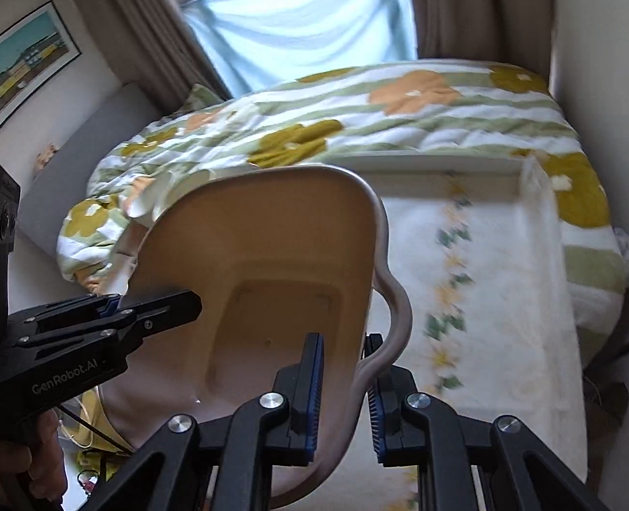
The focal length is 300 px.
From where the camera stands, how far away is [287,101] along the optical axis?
102.7cm

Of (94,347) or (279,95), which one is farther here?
(279,95)

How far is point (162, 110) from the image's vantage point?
1559mm

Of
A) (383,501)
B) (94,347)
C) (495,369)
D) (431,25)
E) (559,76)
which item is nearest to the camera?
(94,347)

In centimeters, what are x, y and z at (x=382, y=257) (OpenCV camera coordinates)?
(2.2, 0.1, 9.4)

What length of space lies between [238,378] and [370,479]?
5.17 inches

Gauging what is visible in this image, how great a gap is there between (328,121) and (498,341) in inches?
31.13

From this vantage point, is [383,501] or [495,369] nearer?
[383,501]

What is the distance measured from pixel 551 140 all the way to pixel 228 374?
2.636 feet

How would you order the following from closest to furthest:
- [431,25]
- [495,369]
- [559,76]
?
[495,369]
[559,76]
[431,25]

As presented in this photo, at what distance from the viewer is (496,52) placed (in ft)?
2.78

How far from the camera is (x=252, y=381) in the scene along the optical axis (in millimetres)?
157

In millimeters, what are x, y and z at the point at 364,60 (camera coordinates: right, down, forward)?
(223, -964, 1232)

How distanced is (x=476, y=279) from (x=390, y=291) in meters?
0.20

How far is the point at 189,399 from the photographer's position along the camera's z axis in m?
0.15

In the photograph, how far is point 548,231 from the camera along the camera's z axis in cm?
20.9

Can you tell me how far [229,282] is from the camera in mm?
186

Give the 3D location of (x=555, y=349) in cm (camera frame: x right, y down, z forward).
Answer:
(19.2, 7.5, 17.3)

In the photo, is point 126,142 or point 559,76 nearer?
point 559,76

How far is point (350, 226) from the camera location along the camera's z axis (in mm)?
135

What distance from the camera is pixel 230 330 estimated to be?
0.569ft

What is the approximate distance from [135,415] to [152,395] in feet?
0.06

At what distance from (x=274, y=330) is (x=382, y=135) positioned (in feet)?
2.21
